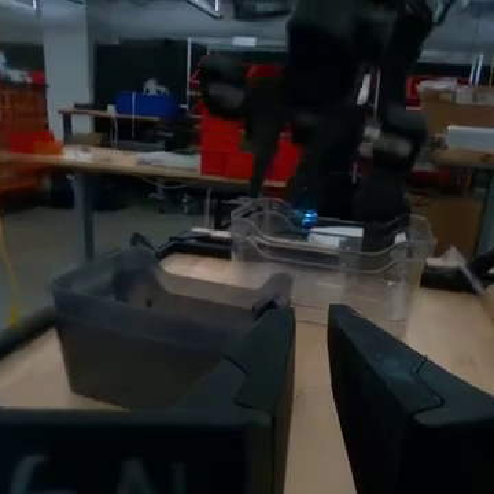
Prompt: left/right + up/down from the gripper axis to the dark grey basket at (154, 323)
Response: Left by 3.7 inches and down by 3.7 inches.

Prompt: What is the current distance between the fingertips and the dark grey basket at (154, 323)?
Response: 8.5 inches.

